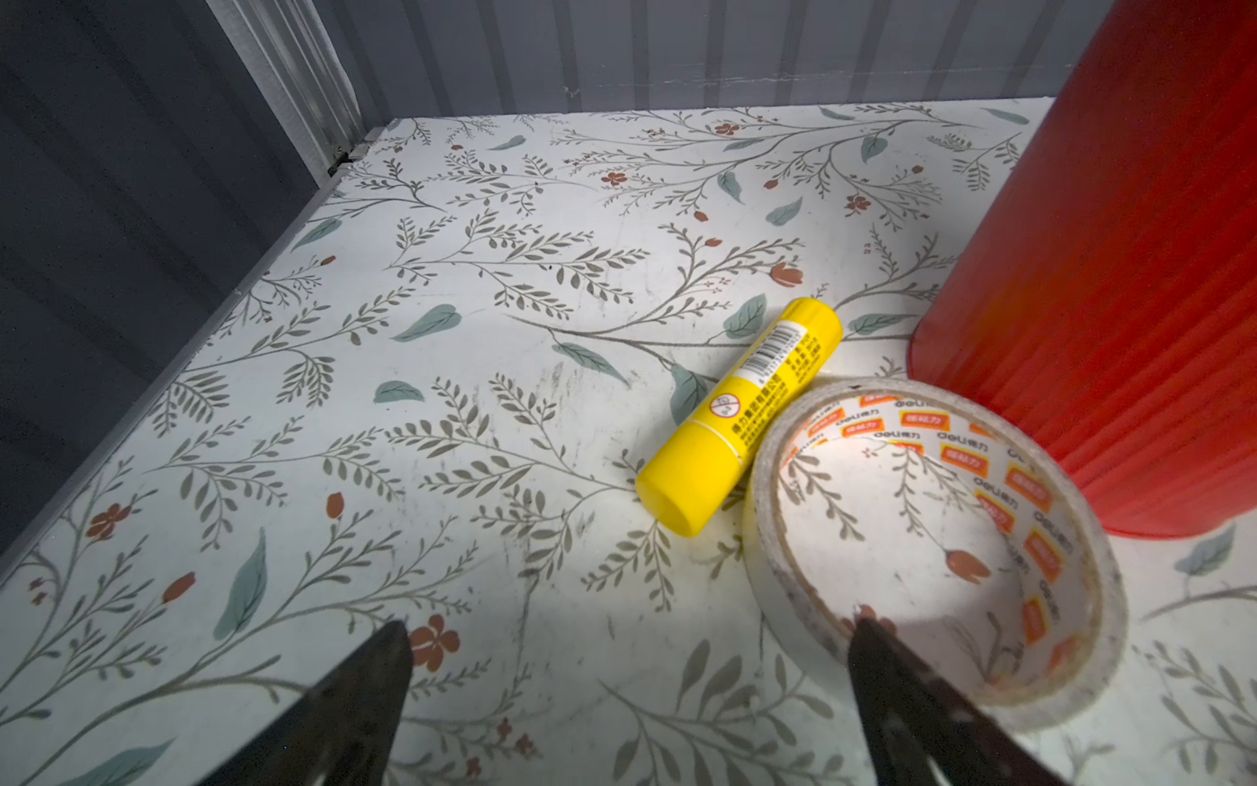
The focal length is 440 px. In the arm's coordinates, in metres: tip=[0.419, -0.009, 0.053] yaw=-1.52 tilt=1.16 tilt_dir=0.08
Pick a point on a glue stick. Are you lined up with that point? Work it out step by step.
Glue stick: pixel (700, 462)
Going straight down, the gripper lands at: (637, 682)
Error right in the image ≈ 0.023 m
Error up in the image ≈ 0.050 m
Image right, in the arm's axes = (cos(yaw), sin(yaw)) = (cos(-1.52), sin(-1.52)) = (0.051, -0.999)
Image up, in the arm's axes = (-sin(yaw), cos(yaw)) = (0.999, 0.051)
Move = error right × image right + error up × image up = 0.023 × (0.051, -0.999) + 0.050 × (0.999, 0.051) = (0.051, -0.020) m
Target = tip + move = (0.419, -0.009) + (0.051, -0.020) = (0.470, -0.029) m
Distance to move = √(0.051² + (-0.020)²) = 0.055 m
Lined up (within 0.02 m)? 0.055 ≥ 0.02, so no
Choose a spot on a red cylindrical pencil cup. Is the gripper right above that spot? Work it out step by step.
Red cylindrical pencil cup: pixel (1089, 325)
Going straight down, the gripper lands at: (637, 682)
Error right in the image ≈ 0.117 m
Error up in the image ≈ 0.059 m
Image right, in the arm's axes = (cos(yaw), sin(yaw)) = (cos(-1.52), sin(-1.52)) = (0.051, -0.999)
Image up, in the arm's axes = (-sin(yaw), cos(yaw)) = (0.999, 0.051)
Move = error right × image right + error up × image up = 0.117 × (0.051, -0.999) + 0.059 × (0.999, 0.051) = (0.065, -0.114) m
Target = tip + move = (0.419, -0.009) + (0.065, -0.114) = (0.484, -0.123) m
Distance to move = √(0.065² + (-0.114)²) = 0.131 m
Lined up (within 0.02 m)? 0.131 ≥ 0.02, so no
